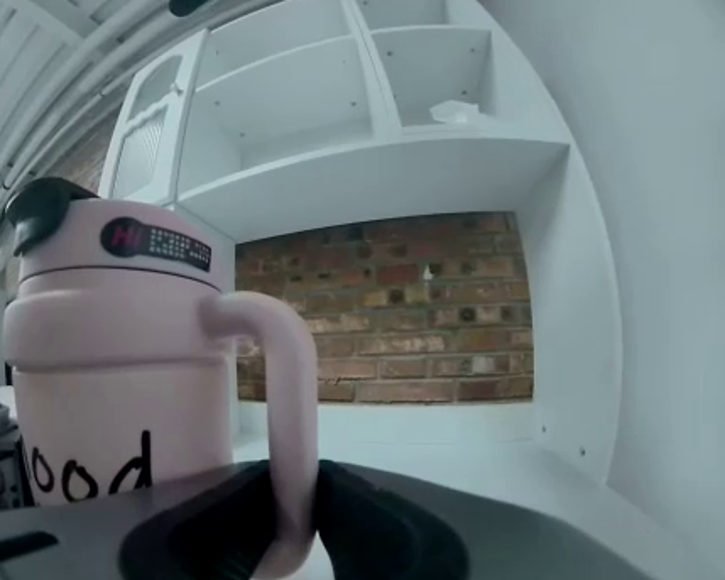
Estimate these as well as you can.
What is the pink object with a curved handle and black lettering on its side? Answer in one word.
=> Cup
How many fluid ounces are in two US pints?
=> 32 fluid ounces
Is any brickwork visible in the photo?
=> Yes, there is brickwork visible in the photo.
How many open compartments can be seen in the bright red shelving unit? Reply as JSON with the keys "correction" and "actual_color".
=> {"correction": "The shelving unit is not bright red.", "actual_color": "white"}
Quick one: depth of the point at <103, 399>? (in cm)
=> About 5.1cm.
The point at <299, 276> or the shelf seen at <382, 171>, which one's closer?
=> The shelf seen at <382, 171>.
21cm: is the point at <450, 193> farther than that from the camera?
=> Yes.
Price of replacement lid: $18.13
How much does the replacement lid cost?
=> $18.13
